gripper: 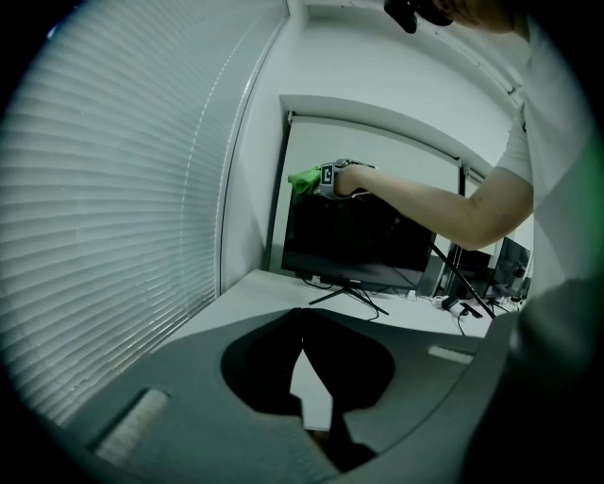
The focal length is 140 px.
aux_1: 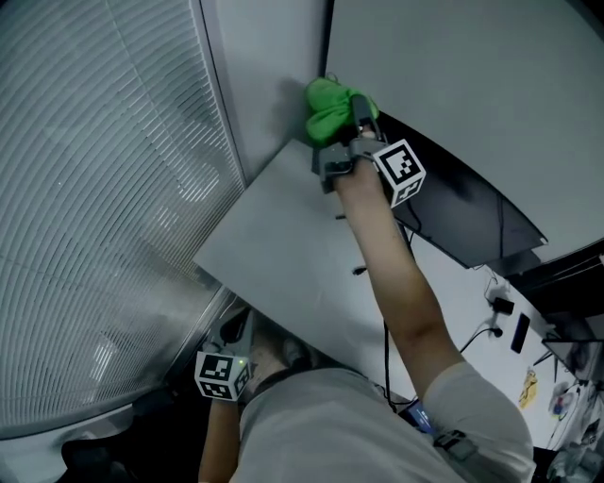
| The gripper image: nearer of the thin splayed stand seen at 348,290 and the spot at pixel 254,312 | the spot at pixel 254,312 |
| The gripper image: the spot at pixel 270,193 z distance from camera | 90 cm |
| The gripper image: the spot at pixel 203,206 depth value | 41 cm |
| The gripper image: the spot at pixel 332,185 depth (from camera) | 33 cm |
